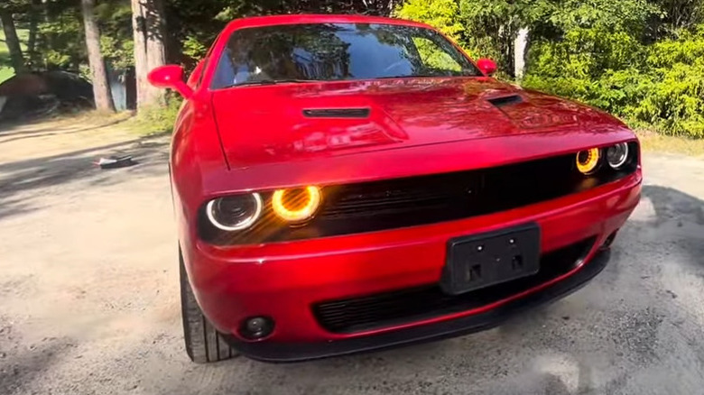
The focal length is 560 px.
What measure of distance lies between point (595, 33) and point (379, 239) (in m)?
5.71

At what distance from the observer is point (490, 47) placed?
26.0 ft

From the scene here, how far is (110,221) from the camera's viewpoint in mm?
3939

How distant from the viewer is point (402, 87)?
251 centimetres

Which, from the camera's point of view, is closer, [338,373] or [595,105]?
[338,373]

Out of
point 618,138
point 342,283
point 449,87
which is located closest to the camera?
point 342,283

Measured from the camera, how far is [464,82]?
275 centimetres

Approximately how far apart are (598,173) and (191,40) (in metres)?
10.1

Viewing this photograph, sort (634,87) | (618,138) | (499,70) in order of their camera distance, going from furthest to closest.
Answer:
(499,70) > (634,87) > (618,138)

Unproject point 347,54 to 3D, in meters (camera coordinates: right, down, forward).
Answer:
(-0.02, -0.74, 2.94)

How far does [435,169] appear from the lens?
1662mm

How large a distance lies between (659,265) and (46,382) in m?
2.94

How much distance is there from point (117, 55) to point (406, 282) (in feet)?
37.5

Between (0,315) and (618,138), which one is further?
(0,315)

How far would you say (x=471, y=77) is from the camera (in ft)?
9.81

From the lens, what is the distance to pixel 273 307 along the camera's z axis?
165 centimetres

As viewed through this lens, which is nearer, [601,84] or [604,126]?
[604,126]

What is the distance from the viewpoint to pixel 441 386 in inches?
80.5

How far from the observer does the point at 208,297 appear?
1.65 metres

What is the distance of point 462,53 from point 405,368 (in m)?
1.96

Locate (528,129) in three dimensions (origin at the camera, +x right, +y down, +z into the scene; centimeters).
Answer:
(60, -23, 193)

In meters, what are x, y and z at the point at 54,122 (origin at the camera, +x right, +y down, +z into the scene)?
(-5.32, -1.35, 10.09)

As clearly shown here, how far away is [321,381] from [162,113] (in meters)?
7.63
